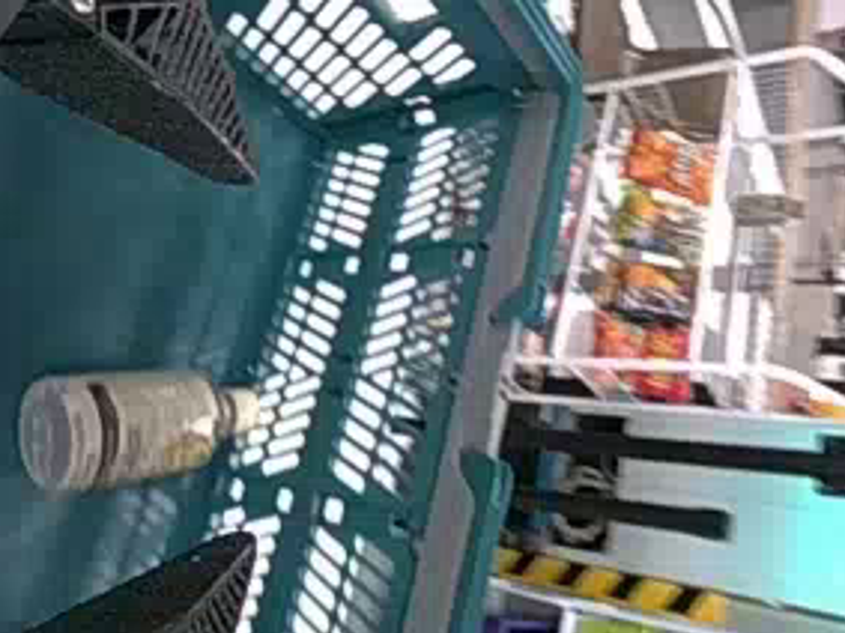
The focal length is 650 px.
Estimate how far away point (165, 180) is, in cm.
43.8
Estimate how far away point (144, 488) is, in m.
0.427
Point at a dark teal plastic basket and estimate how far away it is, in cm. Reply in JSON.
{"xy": [114, 282], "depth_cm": 41.0}
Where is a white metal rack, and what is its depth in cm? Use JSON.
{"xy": [595, 362], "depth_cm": 120.4}
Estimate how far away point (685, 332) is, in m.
1.442
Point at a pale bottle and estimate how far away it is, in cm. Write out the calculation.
Position in the image: (153, 431)
Endpoints: (135, 372), (142, 479)
Apparent size = sqrt((142 - 135)^2 + (479 - 372)^2) = 107 px
Real size: about 6.4 cm
Distance = focal length * real size / apparent size = 650 * 6.4 / 107 = 38.9 cm
